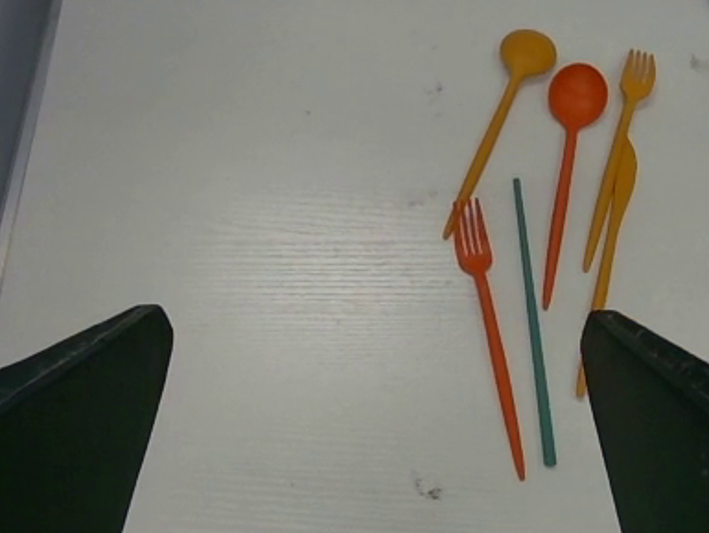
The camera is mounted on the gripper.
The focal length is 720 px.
**Question:** Were this image turned on its side clockwise, would the orange fork seen at (472, 246) be shown below or above the red-orange spoon seen at (579, 94)?
**Answer:** above

**Question:** With pixel x growing to the right, is the teal stick seen at (525, 255)'s x-coordinate larger or smaller than the gripper's in the camera image?
**Answer:** larger

**Question:** Suppose I flip the picture like a mirror. Where does the orange fork seen at (472, 246) land relative to the red-orange spoon seen at (579, 94): left or right?
**Answer:** right

**Question:** Sweeping your gaze down the frame from its upper edge, which would you notice first, the orange fork seen at (472, 246) or the red-orange spoon seen at (579, 94)?
**Answer:** the red-orange spoon

**Question:** If you kept only the pixel columns with index above width / 2, would the teal stick seen at (525, 255) still be visible?
**Answer:** yes

